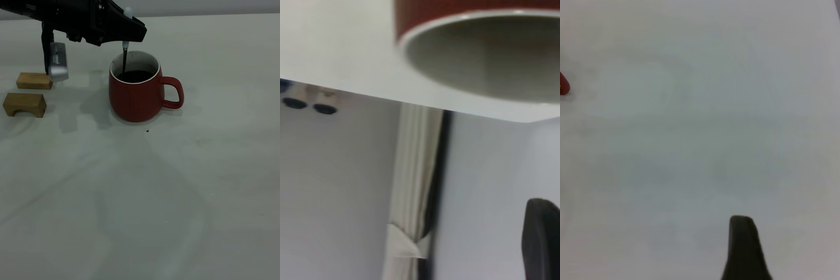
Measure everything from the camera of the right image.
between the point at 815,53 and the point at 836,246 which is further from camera the point at 815,53
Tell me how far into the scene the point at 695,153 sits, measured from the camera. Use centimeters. 53.1 cm
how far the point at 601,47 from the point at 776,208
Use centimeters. 40.7 cm
